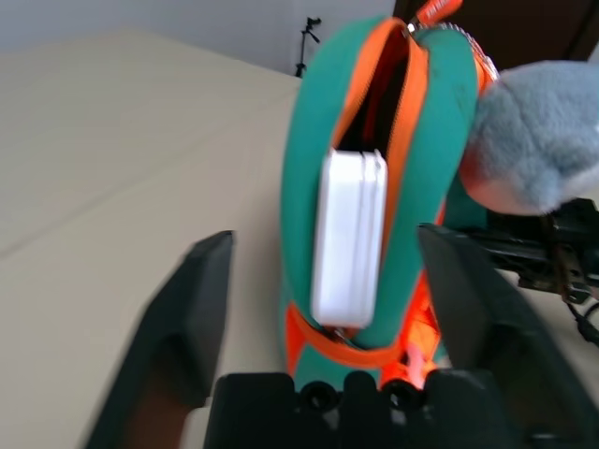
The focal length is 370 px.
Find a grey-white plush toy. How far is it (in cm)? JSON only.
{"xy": [531, 156], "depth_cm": 16.5}
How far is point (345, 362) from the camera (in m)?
0.21
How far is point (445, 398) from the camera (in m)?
0.07
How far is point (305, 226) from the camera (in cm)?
18.8
